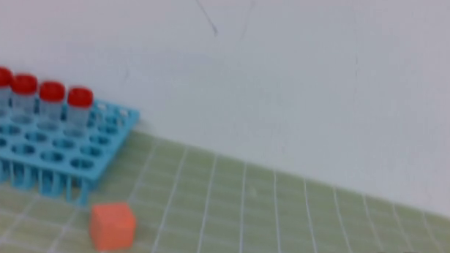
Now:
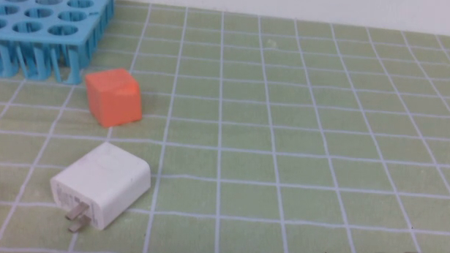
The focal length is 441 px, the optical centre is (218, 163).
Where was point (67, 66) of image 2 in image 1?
[77, 187]
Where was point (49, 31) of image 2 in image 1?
[70, 162]
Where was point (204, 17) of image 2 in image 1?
[199, 157]
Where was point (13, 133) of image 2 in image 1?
[21, 245]
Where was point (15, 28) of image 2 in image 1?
[41, 155]
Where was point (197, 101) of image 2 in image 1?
[181, 235]
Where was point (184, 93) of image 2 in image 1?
[171, 227]
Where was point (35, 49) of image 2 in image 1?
[54, 174]
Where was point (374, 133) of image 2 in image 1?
out of view
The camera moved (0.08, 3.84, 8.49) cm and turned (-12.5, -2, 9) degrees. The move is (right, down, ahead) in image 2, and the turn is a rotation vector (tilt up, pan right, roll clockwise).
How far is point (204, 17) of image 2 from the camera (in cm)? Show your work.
Match in image 1: (199, 157)
Lens distortion: small
With the camera's turn undone = (199, 157) rotated by (12.5, 2, -9) degrees = (206, 61)
Parallax in y = 61 - 17 = 44 px
Pixels from centre = 61 - 163 = -102 px
Depth = (focal length * move down - pixels from centre * move ahead) / parallax = (441 * 3.84 - (-102) * 8.49) / 44 = (1693.44 - (-865.98)) / 44 = 2559.42 / 44 = 58.2 cm
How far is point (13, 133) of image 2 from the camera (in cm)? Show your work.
Match in image 1: (21, 245)
Lens distortion: small
With the camera's turn undone = (21, 245) rotated by (12.5, 2, -9) degrees = (51, 175)
Parallax in y = 175 - 133 = 42 px
Pixels from centre = 175 - 163 = 12 px
Depth = (focal length * move down - pixels from centre * move ahead) / parallax = (441 * 3.84 - 12 * 8.49) / 42 = (1693.44 - 101.88) / 42 = 1591.56 / 42 = 37.9 cm
